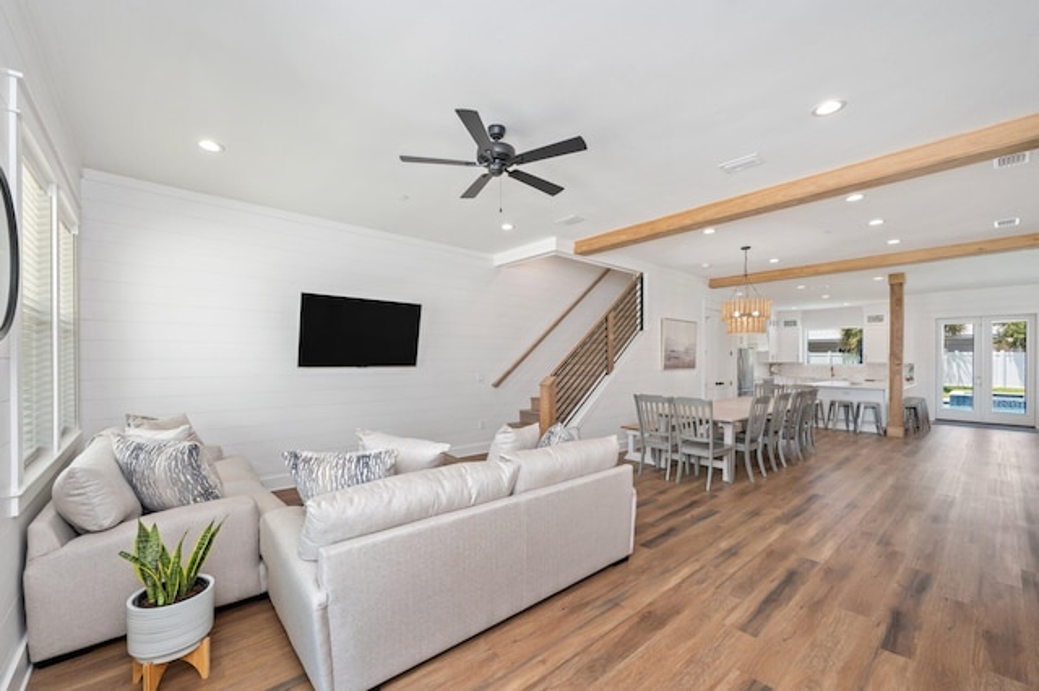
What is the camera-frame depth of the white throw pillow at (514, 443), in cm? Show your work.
Opposite edges: (489, 447), (540, 433)
Actual size across the line of sight: about 32.8 cm
Apparent size = sqrt((540 - 489)^2 + (447 - 433)^2) = 53 px
Focal length: about 450 px
Distance from the camera = focal length * actual size / apparent size = 450 * 32.8 / 53 = 278.5 cm
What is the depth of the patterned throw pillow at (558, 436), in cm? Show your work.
Opposite edges: (537, 444), (578, 435)
Actual size across the line of sight: about 27.8 cm
Apparent size = sqrt((578 - 537)^2 + (444 - 435)^2) = 42 px
Distance from the camera = focal length * actual size / apparent size = 450 * 27.8 / 42 = 297.9 cm
